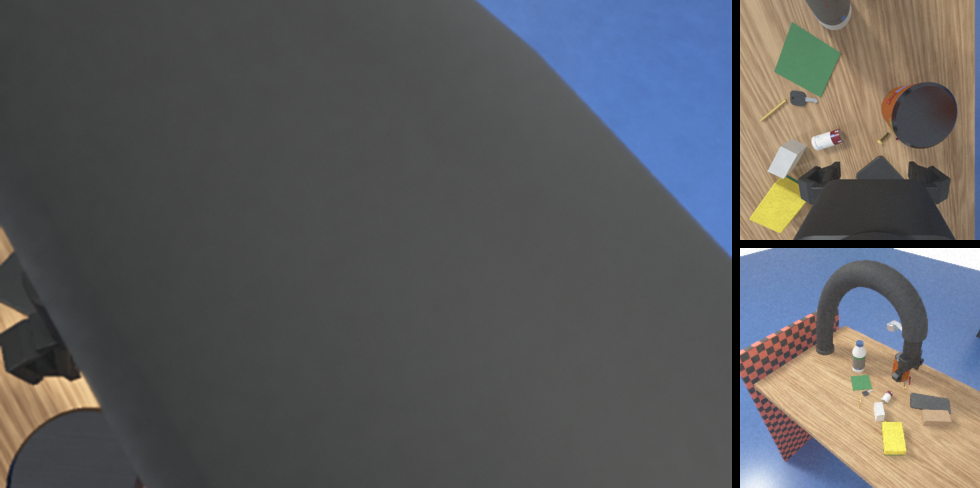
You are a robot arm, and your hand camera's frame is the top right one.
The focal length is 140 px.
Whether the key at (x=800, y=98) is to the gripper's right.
No.
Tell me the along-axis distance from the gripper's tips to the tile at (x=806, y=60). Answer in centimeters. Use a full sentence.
Along the tool axis, the tile at (x=806, y=60) sits beyond the tool tip by 8.6 cm.
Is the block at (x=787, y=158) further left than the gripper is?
Yes.
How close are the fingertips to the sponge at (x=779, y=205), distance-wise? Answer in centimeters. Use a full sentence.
The straight-line distance between the gripper tips and the sponge at (x=779, y=205) is 21.8 cm.
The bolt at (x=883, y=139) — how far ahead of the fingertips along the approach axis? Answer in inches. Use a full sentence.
Along the tool axis, the bolt at (x=883, y=139) sits beyond the tool tip by 3.6 in.
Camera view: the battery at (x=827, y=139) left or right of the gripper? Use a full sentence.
For alignment with the battery at (x=827, y=139), the direction of travel is left.
